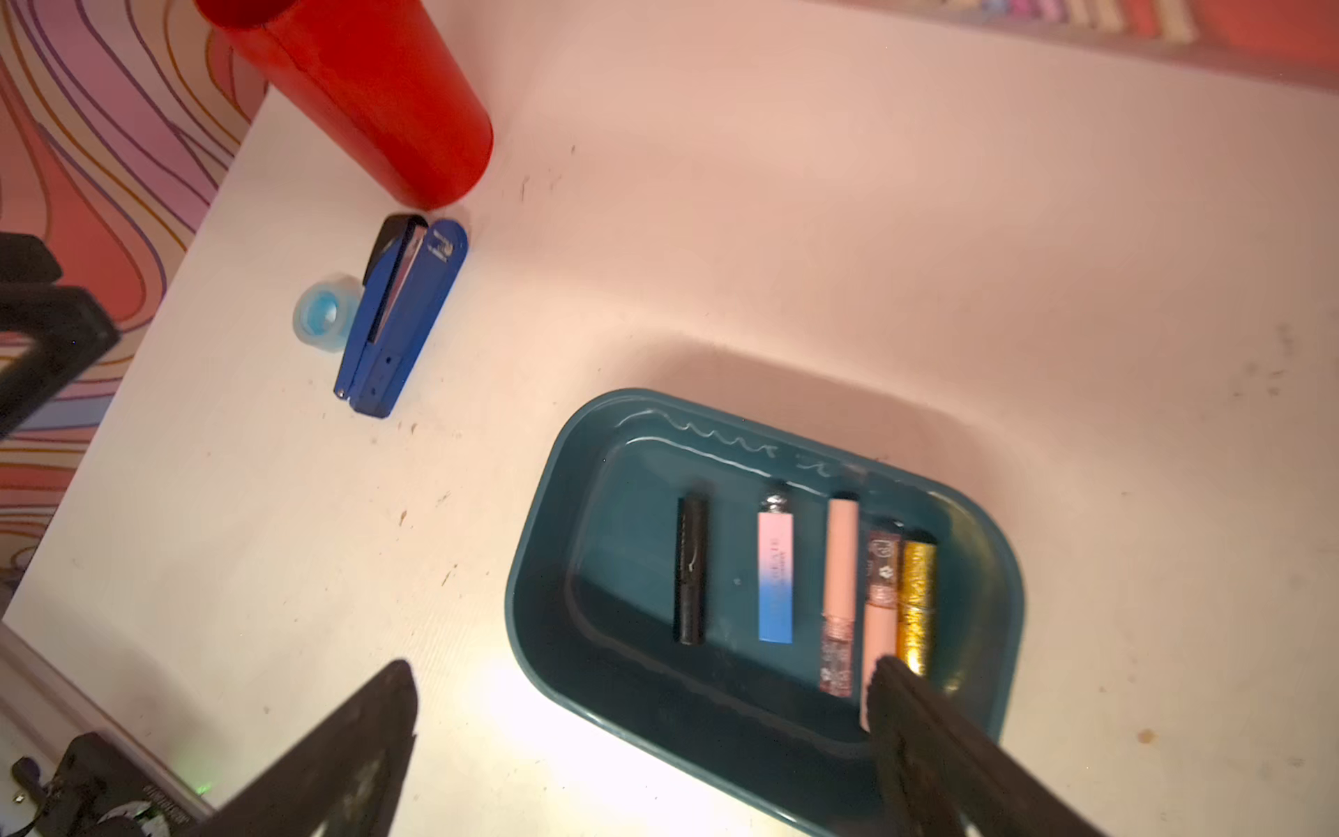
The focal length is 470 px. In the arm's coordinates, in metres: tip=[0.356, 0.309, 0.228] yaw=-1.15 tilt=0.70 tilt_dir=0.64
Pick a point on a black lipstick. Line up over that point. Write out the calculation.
Black lipstick: pixel (692, 571)
Spot straight below the gripper: (716, 577)
Gap right in the image ≈ -0.015 m
Gap up in the image ≈ 0.004 m
Image right, in the arm's axes = (cos(yaw), sin(yaw)) = (cos(-1.15), sin(-1.15)) = (0.408, -0.913)
Image up, in the arm's axes = (-sin(yaw), cos(yaw)) = (0.913, 0.408)
Move = gap right * image right + gap up * image up = -0.015 * (0.408, -0.913) + 0.004 * (0.913, 0.408) = (-0.002, 0.015) m
Goal = tip + move = (0.356, 0.309) + (-0.002, 0.015) = (0.354, 0.324) m
Distance to move = sqrt((-0.002)^2 + 0.015^2) = 0.015 m
Lined up before moving (within 0.02 m)? 0.015 < 0.02, so yes
